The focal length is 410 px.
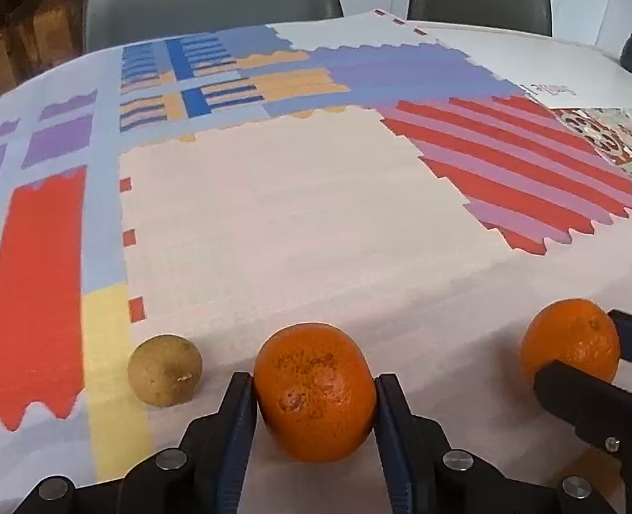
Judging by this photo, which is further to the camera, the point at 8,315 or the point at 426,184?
the point at 426,184

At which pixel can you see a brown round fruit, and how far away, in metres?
(165, 370), 0.125 metres

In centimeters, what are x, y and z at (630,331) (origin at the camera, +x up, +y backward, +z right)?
(-2.6, -11.9, 12.0)

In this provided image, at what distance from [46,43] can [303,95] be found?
3.356 ft

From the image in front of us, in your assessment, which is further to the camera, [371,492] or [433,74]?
[433,74]

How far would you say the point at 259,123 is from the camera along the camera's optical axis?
277 millimetres

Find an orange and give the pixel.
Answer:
[316,393]

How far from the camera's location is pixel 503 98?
0.344m

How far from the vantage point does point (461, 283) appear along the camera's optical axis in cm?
18.4

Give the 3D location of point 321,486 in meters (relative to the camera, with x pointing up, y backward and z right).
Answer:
(-0.077, -0.121, 0.002)

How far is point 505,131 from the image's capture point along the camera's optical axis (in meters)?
0.296

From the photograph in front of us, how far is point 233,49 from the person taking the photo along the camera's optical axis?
396 millimetres

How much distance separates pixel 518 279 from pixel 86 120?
0.337 meters

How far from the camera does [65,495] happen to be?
0.060 meters

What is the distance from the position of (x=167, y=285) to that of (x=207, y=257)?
2.4 centimetres

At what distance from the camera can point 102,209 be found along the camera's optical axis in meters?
0.211

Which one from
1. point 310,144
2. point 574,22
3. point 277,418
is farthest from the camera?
point 574,22

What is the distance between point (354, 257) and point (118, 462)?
0.136m

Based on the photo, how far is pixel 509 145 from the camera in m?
0.280
